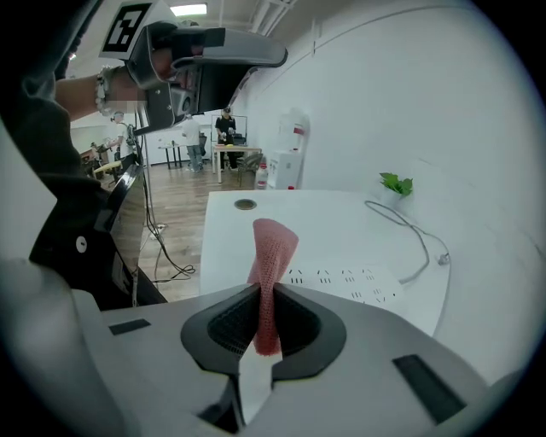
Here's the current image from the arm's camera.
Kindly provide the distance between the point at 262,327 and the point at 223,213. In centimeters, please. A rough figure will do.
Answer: 29 cm
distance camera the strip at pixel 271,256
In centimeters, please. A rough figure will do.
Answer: 11 cm
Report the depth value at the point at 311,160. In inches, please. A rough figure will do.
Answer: 49 in
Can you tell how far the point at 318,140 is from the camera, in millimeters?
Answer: 1109 mm
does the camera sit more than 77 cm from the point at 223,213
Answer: no
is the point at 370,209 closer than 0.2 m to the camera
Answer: no
